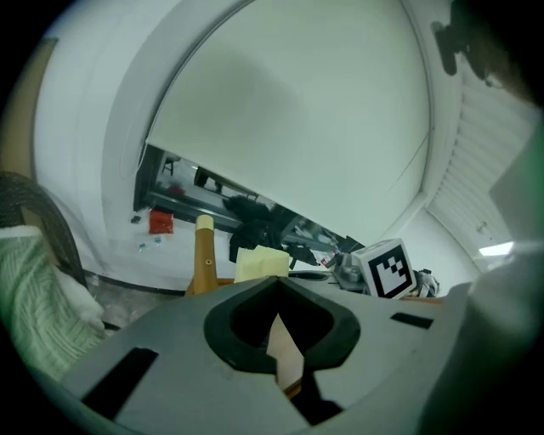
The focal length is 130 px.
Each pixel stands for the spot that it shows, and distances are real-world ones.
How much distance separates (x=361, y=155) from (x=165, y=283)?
1.184 meters

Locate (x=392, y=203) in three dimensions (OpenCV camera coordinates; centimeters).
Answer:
(161.3, -17.1, 139.2)

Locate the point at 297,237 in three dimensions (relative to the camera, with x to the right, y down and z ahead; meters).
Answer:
(0.249, 0.230, 1.340)

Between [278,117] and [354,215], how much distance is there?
3.555ft

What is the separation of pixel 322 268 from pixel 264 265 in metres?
1.300

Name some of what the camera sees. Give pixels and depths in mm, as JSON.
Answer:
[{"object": "cloth", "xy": [261, 261], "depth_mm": 177}]

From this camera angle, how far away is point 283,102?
37.9 cm

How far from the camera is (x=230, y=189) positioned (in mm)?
1321

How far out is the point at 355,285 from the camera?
118mm

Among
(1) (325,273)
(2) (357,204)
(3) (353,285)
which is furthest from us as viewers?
(2) (357,204)

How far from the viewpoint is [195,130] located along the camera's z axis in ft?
1.122

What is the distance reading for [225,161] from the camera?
1.477 ft

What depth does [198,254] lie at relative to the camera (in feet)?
0.481

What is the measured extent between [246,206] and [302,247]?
624 millimetres

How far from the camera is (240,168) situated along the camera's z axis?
0.487 meters

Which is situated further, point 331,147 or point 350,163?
point 350,163

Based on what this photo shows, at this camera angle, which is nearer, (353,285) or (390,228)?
(353,285)

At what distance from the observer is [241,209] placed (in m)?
0.943
